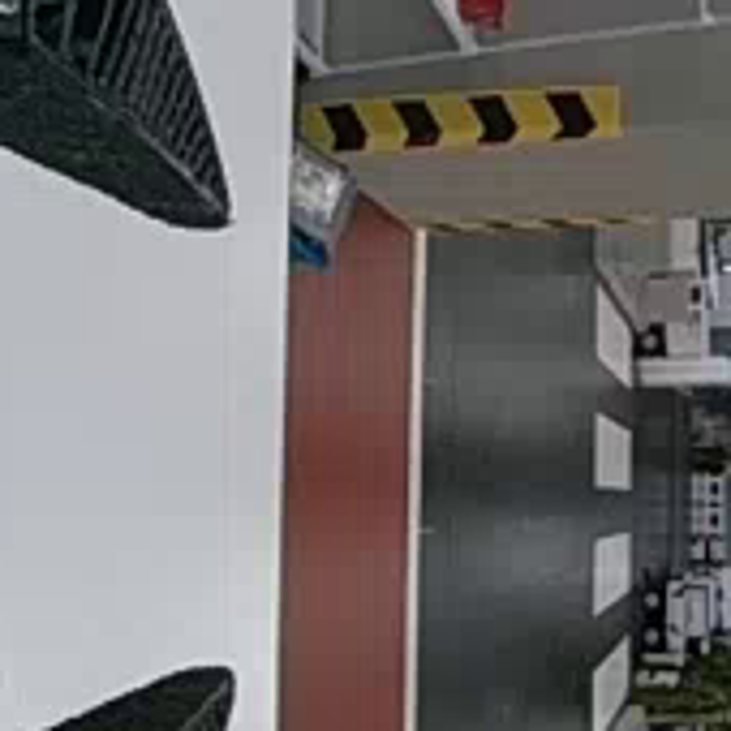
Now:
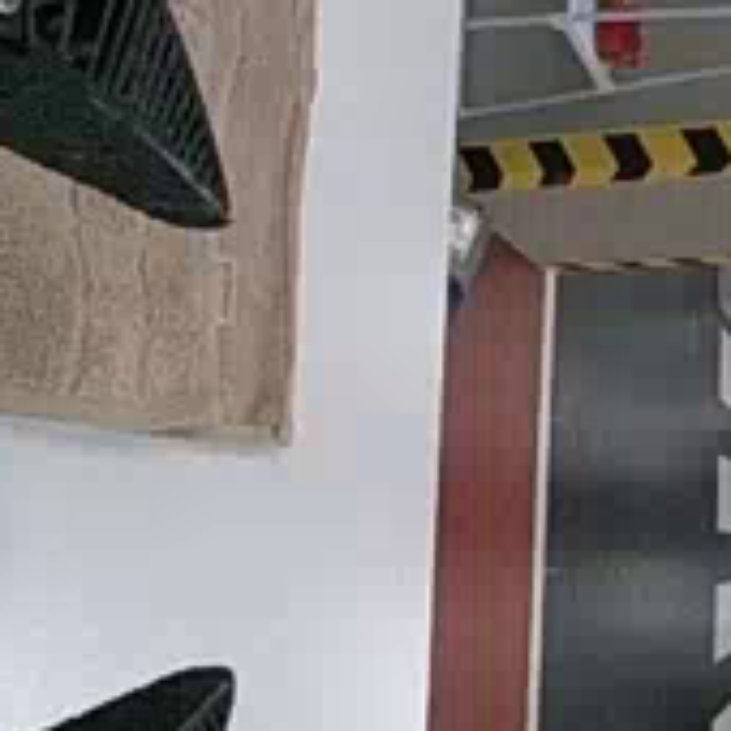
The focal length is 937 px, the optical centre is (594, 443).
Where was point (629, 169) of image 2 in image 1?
[496, 132]
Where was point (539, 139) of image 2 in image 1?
[403, 100]
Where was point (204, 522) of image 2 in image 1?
[39, 512]
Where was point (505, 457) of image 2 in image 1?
[376, 421]
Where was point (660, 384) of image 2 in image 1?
[535, 344]
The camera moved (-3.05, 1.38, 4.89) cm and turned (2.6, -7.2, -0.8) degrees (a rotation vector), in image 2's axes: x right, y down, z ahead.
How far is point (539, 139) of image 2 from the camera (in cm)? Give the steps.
Match in image 1: (403, 100)
Lens distortion: small
Without the rotation = (403, 100) rotated by (-2.6, 7.2, 0.8) degrees = (529, 151)
Shift in y = 151 - 139 = 12 px
Pixels from centre = 151 - 443 = -292 px
Depth = (focal length * move down - pixels from centre * move ahead) / shift = (937 * 1.38 - (-292) * 4.89) / 12 = (1293.06 - (-1427.88)) / 12 = 2720.94 / 12 = 226.7 cm
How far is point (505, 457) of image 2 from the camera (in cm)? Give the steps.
Match in image 1: (376, 421)
Lens distortion: small
Without the rotation = (376, 421) rotated by (-2.6, 7.2, 0.8) degrees = (497, 461)
Shift in x = 497 - 505 = -8 px, too small to triangulate
Depth: about 285.8 cm
